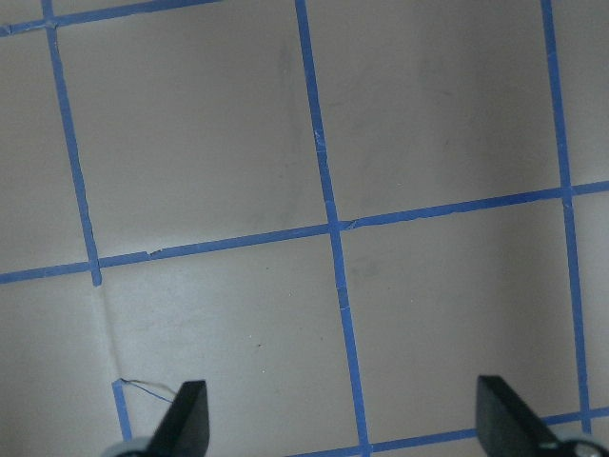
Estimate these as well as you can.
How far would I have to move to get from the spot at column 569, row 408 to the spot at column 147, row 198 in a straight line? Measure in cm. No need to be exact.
approximately 50 cm
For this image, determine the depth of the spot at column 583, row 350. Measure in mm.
approximately 466 mm
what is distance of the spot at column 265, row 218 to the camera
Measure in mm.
approximately 448 mm
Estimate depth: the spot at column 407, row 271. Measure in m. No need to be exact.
approximately 0.46 m
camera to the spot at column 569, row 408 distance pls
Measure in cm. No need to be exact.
approximately 47 cm
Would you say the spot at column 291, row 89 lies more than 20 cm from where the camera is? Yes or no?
yes
